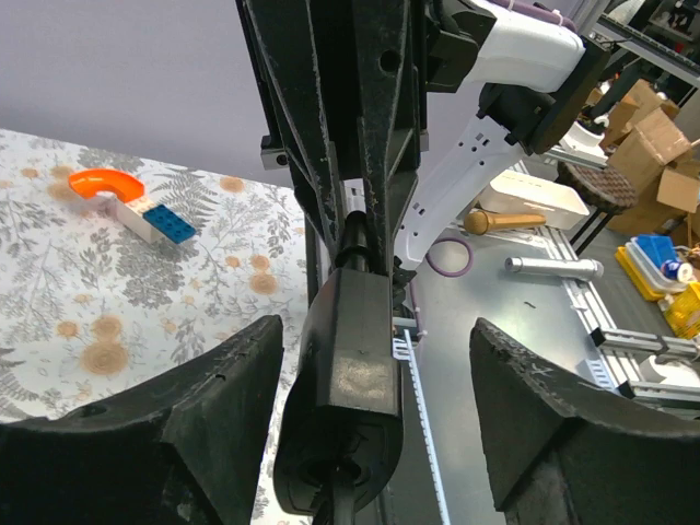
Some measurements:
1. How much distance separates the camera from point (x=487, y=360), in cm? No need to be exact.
Approximately 12 cm.
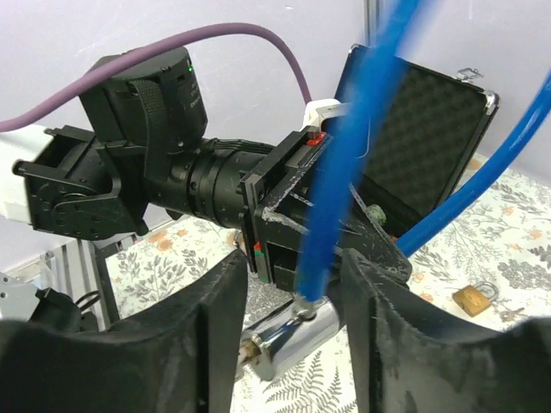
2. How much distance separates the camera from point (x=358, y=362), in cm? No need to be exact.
Approximately 11 cm.
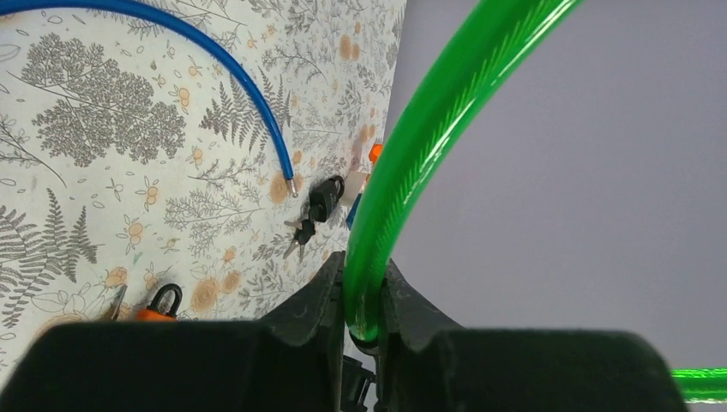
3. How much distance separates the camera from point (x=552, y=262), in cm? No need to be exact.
Approximately 75 cm.
